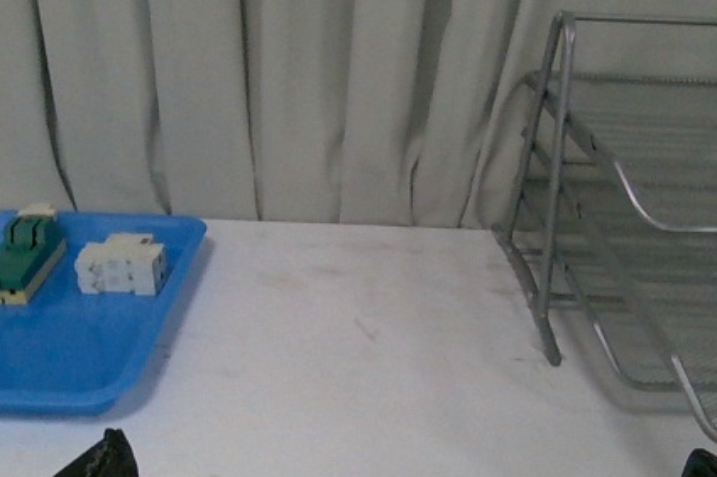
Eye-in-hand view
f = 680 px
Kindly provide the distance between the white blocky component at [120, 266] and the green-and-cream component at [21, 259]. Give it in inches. 4.1 in.
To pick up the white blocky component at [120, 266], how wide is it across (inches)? 3.4 in.
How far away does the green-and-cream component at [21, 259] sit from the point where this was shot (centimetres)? 66.4 cm.
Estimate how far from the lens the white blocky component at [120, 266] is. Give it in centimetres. 65.3 cm.
